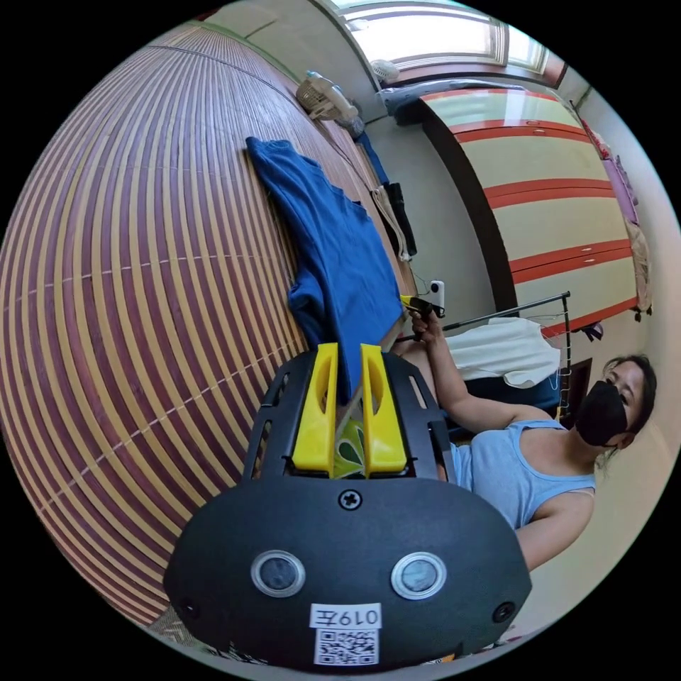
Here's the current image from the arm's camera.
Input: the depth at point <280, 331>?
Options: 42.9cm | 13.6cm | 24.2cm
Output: 24.2cm
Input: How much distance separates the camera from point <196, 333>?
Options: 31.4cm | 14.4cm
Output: 14.4cm
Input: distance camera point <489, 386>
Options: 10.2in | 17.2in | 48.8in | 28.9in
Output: 48.8in
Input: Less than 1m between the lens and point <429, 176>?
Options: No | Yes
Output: No
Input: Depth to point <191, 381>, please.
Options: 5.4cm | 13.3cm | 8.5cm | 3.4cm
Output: 13.3cm
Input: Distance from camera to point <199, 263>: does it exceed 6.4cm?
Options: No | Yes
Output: Yes
